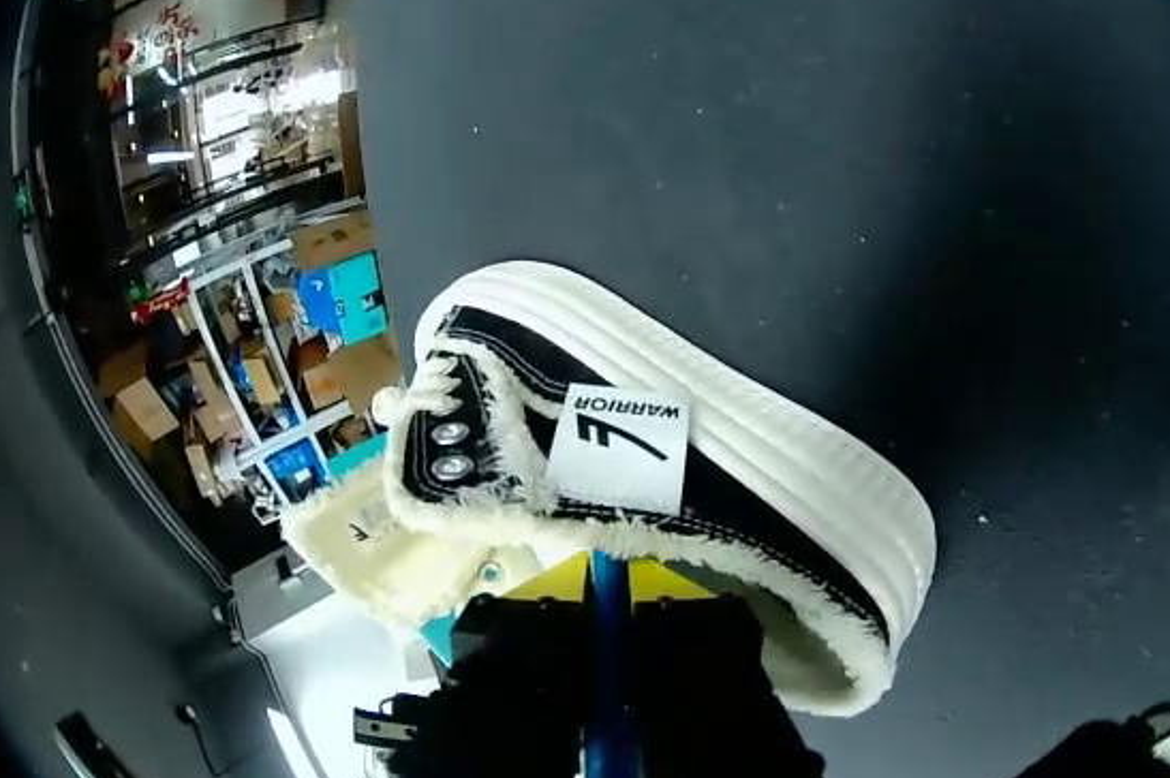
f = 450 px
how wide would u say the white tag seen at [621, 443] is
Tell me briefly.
Probably around 3.2 cm.
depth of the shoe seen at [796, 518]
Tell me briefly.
Approximately 8.9 cm.
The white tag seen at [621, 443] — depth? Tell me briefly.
10.6 cm or so.
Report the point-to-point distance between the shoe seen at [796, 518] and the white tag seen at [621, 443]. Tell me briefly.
Somewhere around 4.4 cm.
